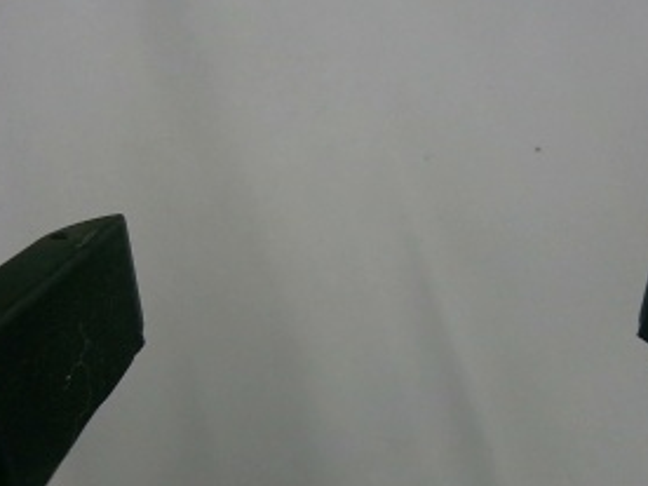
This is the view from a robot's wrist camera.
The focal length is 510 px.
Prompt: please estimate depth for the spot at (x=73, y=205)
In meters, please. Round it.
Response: Roughly 0.22 meters.

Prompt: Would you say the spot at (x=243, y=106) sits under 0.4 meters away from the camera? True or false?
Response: True

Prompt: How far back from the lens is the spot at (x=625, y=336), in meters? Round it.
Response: It's roughly 0.19 meters from the lens.

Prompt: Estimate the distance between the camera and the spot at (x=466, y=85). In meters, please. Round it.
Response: Estimated at 0.22 meters.

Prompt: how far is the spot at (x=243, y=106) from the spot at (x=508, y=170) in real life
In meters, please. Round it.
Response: Looks like 0.12 meters.

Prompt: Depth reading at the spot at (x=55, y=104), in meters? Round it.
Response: About 0.23 meters.

